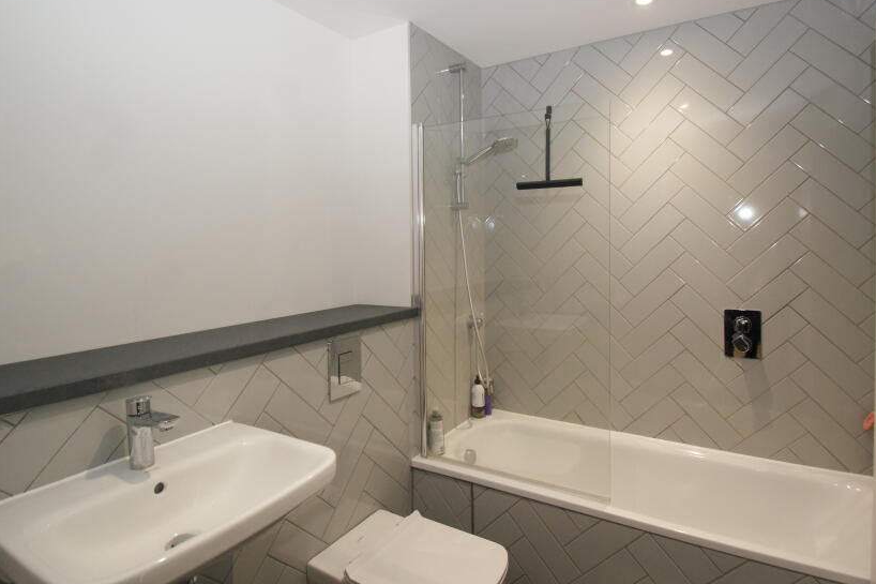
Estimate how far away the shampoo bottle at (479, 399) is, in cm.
234.5
